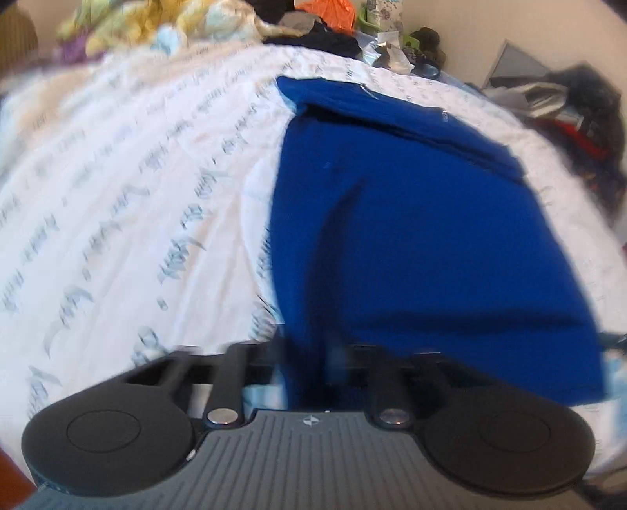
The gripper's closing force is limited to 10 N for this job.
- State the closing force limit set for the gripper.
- The closing force limit is 10 N.
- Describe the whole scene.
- A blue piece of fabric, possibly a garment, is laid out on a bed covered with a white sheet printed with script. Assorted clothes and other items are piled along the far side of the bed. A dark gripper with two jaws is visible at the bottom of the view.
- The royal blue garment at 412,235 — depth, in m?
- 0.247 metres
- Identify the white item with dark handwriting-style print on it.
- It looks like a bedsheet covering a bed.
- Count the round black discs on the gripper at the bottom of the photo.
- Two discs.
